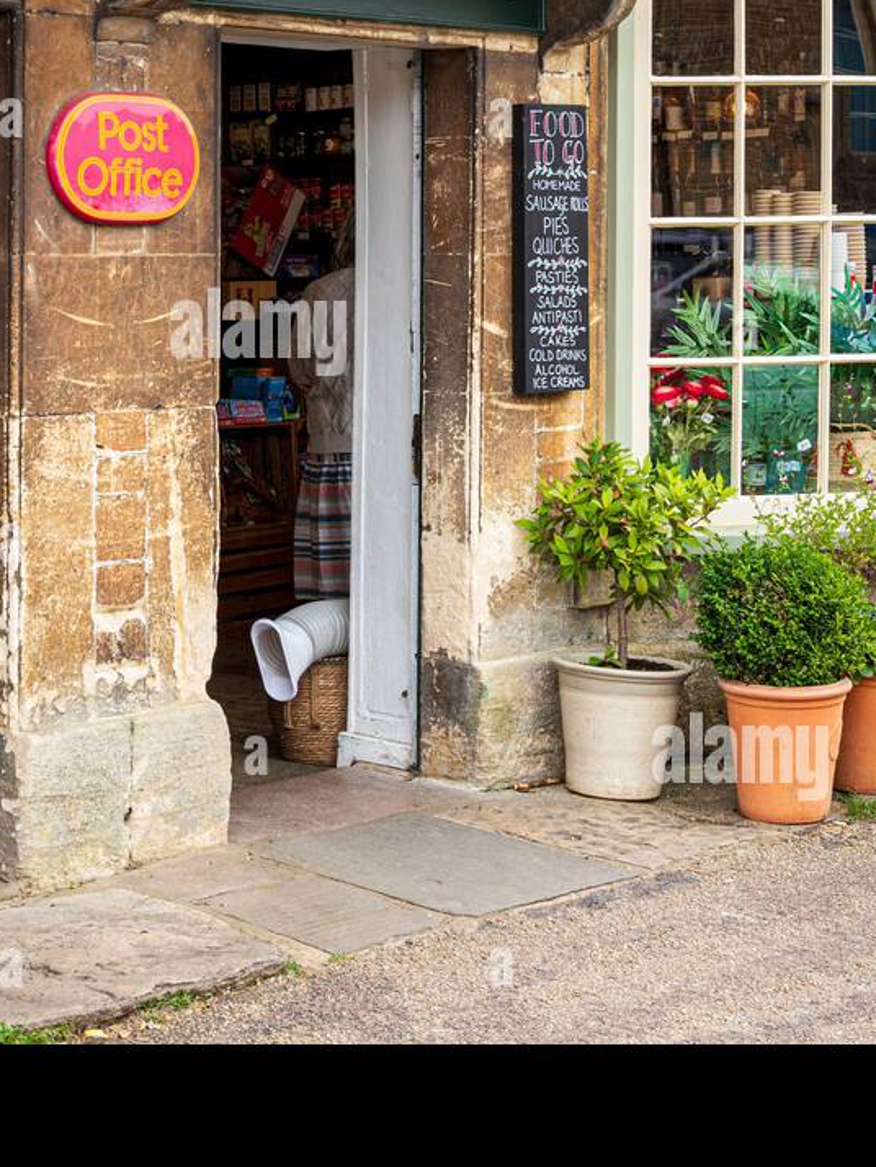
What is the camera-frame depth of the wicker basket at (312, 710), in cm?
778.9
